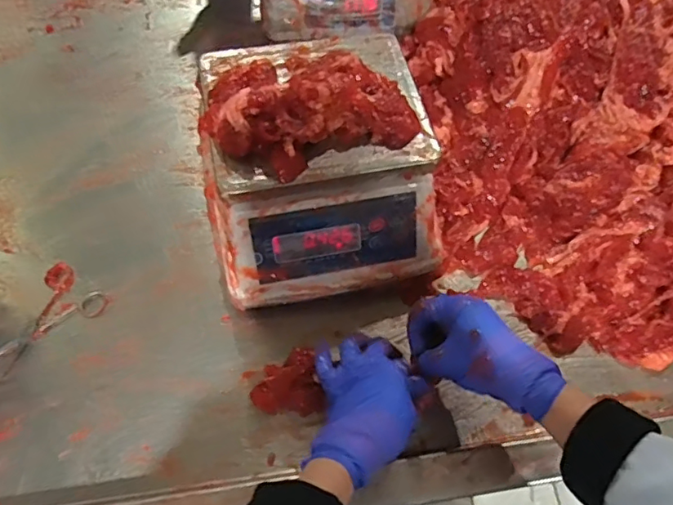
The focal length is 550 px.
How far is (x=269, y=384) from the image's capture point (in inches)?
21.15

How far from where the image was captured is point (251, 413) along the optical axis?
544mm

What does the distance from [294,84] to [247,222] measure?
0.13 metres

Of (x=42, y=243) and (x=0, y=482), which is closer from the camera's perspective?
(x=0, y=482)

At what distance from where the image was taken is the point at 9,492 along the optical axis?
50.1 centimetres

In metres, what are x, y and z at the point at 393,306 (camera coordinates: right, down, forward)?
(0.062, 0.059, 0.594)

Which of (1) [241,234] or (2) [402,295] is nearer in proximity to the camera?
(1) [241,234]

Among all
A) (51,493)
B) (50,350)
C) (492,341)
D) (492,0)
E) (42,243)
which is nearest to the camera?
(492,341)

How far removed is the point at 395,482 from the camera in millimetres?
490

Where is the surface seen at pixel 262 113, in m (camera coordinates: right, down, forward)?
(-0.064, -0.121, 0.475)

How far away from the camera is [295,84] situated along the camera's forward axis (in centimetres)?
47.4

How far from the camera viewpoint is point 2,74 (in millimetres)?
708

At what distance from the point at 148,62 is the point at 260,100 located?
1.134 feet

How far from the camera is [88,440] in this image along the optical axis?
0.53m

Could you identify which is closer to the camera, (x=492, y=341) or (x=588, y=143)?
(x=492, y=341)

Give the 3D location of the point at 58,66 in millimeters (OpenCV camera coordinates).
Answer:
(-367, -245, 720)

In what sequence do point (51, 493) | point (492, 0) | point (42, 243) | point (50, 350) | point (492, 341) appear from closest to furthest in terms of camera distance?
point (492, 341) < point (51, 493) < point (50, 350) < point (42, 243) < point (492, 0)

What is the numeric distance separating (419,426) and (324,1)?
0.54m

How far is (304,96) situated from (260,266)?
0.17 metres

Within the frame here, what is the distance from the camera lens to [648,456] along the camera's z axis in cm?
36.7

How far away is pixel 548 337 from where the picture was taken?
58.3 centimetres

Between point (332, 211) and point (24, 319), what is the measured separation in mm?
343

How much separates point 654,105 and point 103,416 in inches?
27.35
